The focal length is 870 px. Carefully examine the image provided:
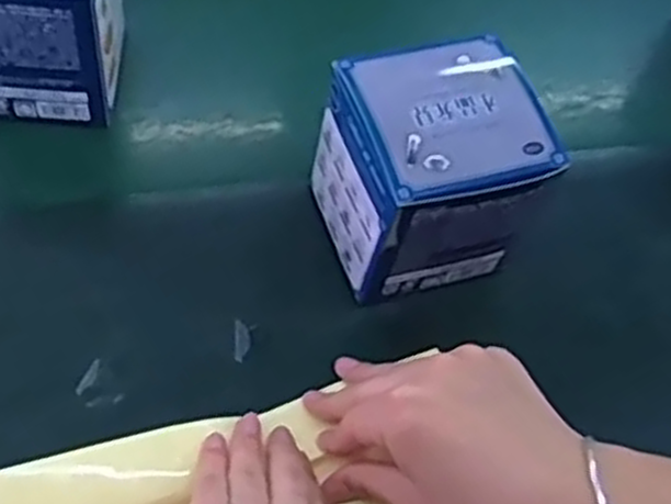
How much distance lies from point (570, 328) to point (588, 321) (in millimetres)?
10

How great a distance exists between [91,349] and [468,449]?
18.8cm

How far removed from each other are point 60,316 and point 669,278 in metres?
0.32

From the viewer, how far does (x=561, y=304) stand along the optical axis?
1.572 feet

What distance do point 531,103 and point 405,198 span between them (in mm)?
75

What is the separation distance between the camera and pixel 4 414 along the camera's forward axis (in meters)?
0.38

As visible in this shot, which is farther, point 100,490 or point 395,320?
point 395,320

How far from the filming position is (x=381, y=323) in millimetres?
432

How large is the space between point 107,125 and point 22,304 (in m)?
0.12

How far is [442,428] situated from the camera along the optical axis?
319mm

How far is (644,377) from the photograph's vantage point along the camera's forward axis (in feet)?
1.52

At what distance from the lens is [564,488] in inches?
12.41

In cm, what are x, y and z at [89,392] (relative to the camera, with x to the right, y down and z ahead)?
(-11.5, 6.5, 39.1)

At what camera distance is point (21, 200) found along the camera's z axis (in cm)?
45.4

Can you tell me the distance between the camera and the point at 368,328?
429 mm

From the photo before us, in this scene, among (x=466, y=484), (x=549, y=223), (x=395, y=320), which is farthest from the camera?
(x=549, y=223)

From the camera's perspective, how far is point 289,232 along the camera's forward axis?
454mm

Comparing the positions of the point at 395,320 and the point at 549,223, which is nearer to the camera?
the point at 395,320

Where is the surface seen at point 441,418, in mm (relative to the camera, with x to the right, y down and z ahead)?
(38, 61, 319)

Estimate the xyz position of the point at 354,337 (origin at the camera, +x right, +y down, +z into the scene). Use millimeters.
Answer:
(8, 42, 425)

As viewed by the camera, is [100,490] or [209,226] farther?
[209,226]

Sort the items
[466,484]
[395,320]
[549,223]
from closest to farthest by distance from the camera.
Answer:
[466,484]
[395,320]
[549,223]

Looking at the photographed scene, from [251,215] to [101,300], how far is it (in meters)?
0.09
